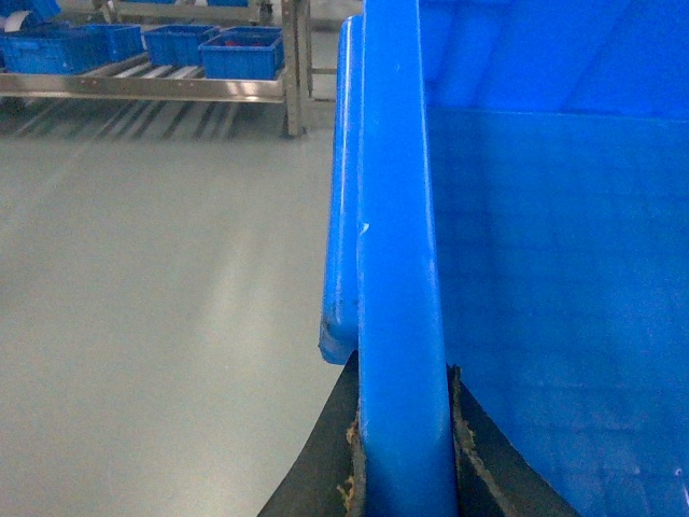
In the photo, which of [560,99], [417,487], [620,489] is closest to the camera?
[417,487]

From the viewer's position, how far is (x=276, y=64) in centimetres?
189.2

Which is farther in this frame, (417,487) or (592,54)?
(592,54)

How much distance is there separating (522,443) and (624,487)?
2.27 inches

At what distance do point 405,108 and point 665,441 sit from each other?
9.30 inches

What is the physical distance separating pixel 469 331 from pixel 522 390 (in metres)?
0.041

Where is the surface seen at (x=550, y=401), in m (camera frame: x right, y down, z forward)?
(0.105, 0.071, 0.231)

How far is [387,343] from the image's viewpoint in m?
0.078

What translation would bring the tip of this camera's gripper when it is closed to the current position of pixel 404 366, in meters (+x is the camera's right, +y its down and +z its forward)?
(0.000, -0.005, -0.024)

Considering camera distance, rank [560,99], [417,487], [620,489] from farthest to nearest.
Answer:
1. [560,99]
2. [620,489]
3. [417,487]

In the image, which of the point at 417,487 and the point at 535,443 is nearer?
the point at 417,487

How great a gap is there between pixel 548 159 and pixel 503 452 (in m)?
0.273

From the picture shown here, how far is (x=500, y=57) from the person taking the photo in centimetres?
27.0

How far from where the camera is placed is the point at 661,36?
25.5cm

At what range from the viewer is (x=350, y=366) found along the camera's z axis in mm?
82

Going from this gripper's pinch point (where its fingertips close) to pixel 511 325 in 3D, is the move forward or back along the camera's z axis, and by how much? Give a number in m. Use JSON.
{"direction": "forward", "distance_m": 0.149}

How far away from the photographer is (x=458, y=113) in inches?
12.25

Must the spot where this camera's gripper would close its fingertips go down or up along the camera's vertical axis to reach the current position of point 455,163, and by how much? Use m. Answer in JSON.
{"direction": "up", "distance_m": 0.093}

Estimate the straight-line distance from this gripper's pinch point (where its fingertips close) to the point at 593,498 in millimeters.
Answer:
183

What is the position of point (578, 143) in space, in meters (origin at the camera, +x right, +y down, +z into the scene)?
(0.156, -0.087, 0.303)

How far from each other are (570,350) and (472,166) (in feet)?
0.429

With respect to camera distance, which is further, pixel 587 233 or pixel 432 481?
pixel 587 233

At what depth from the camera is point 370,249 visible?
85mm

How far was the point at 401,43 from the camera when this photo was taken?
4.34 inches

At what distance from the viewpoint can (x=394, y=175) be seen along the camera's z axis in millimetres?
93

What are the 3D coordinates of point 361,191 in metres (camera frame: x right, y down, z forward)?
(0.001, -0.016, 0.092)

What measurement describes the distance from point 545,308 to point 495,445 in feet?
0.675
